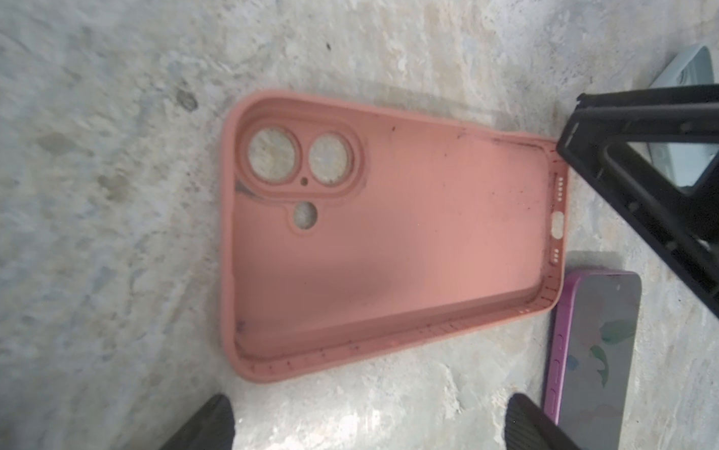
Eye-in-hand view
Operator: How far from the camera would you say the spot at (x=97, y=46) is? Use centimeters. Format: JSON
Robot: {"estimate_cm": 8.0}
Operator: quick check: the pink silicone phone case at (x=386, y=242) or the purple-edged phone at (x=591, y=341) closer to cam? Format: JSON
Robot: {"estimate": "pink silicone phone case"}
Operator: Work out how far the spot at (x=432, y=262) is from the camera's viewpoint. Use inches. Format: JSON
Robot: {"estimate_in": 5.2}
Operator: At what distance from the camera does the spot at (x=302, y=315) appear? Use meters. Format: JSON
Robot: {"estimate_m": 0.109}
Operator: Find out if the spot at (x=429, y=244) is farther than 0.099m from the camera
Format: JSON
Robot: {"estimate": true}
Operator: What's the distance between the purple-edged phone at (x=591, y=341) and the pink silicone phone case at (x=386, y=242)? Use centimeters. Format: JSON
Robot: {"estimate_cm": 13.7}
